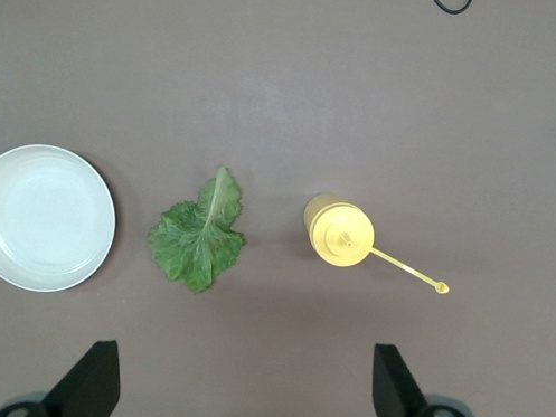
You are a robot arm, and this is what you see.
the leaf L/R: left
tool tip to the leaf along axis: 416 millimetres
